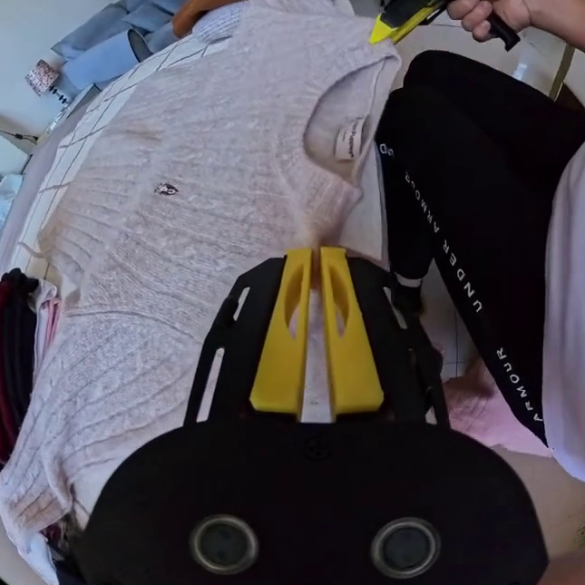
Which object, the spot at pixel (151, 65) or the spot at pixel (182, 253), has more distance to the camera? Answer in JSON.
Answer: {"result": "spot at pixel (151, 65)"}
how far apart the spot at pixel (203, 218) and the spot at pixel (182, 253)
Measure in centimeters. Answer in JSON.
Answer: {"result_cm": 4.4}
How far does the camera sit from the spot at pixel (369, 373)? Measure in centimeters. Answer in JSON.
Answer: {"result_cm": 7.2}
